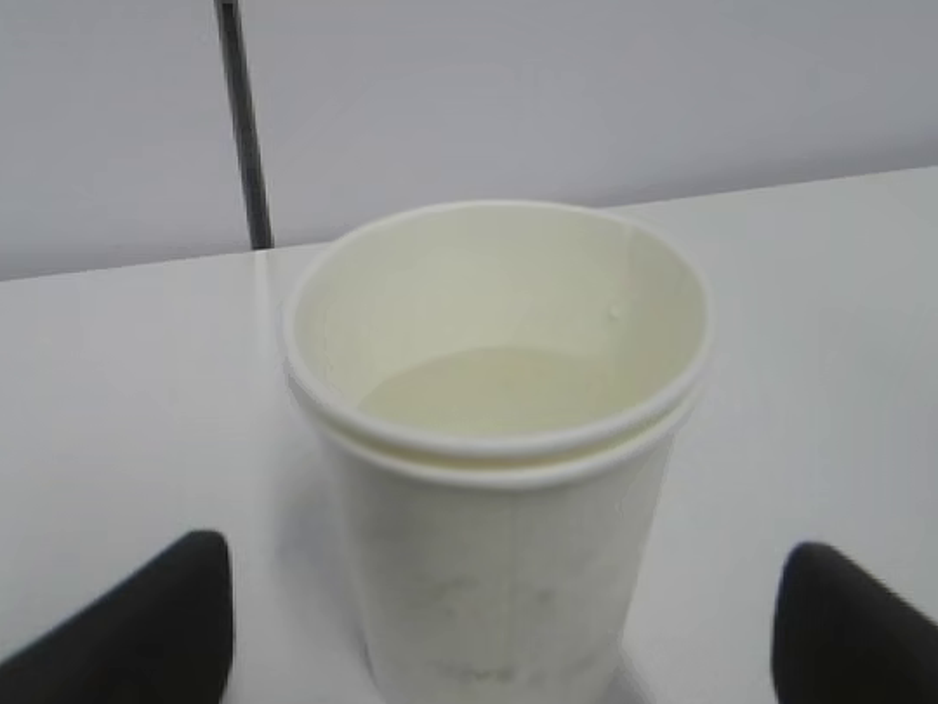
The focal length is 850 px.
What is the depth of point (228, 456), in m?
0.23
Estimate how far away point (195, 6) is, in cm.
28.5
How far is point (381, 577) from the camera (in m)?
0.14
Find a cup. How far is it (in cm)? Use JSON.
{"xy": [499, 360], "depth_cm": 18.5}
